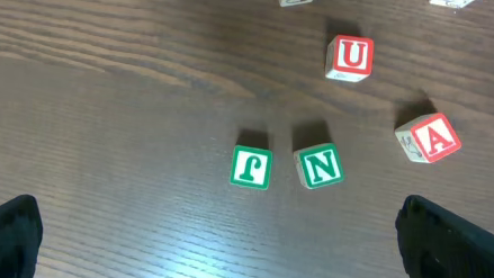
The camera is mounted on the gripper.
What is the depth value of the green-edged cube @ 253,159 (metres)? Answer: 0.287 m
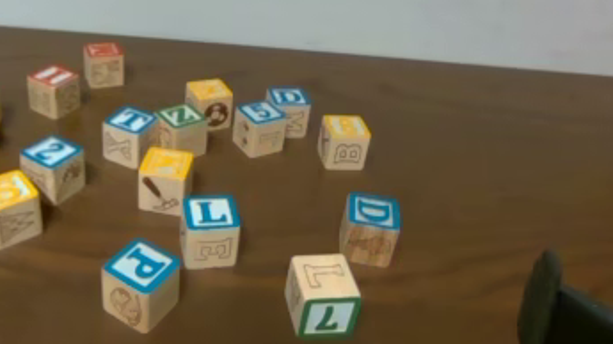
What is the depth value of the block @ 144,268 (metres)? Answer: 0.286 m
